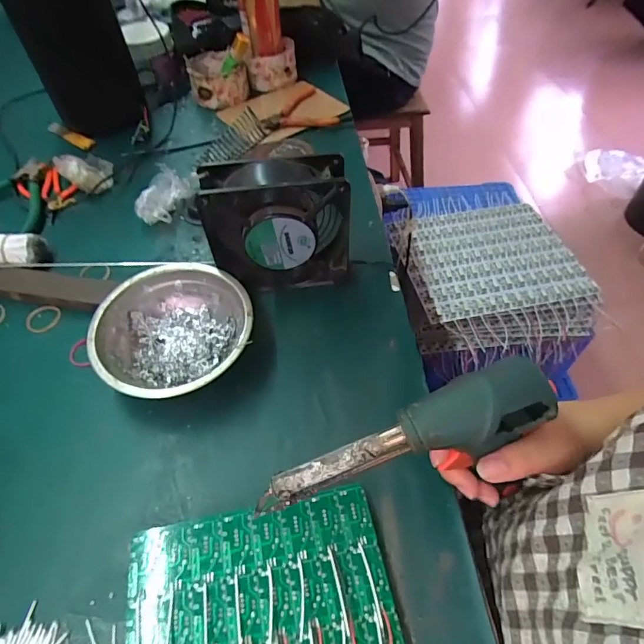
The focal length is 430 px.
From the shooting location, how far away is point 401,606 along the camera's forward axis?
26.1 cm

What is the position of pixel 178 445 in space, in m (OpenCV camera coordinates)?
(-0.109, 0.094, 0.326)

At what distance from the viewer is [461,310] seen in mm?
691

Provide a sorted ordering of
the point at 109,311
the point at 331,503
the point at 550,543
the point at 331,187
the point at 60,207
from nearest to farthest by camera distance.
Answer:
the point at 550,543 → the point at 331,503 → the point at 331,187 → the point at 109,311 → the point at 60,207

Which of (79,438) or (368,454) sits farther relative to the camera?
(79,438)

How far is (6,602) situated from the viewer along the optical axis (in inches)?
10.45

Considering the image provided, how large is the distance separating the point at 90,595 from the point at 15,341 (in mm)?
236

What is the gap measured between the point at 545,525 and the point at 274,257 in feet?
0.914

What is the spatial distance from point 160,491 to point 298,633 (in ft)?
0.432

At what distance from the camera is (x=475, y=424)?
24.0cm

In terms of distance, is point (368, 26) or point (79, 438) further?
point (368, 26)

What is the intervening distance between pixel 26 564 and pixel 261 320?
23.7cm

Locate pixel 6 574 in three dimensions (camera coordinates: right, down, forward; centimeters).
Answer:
(-20.2, 16.2, 27.4)

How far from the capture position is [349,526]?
0.905 feet

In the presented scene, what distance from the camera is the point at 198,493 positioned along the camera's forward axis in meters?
0.304

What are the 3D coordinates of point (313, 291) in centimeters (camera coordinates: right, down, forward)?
(-0.8, -2.9, 41.8)

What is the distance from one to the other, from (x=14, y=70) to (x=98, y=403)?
636 millimetres

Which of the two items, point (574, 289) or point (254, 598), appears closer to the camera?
point (254, 598)

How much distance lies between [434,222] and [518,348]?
282 mm

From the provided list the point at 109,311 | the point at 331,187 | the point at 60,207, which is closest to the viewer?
the point at 331,187

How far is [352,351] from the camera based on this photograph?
1.220 feet

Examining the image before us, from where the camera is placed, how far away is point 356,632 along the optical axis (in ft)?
0.797

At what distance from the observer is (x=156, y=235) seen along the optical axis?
48.1 centimetres
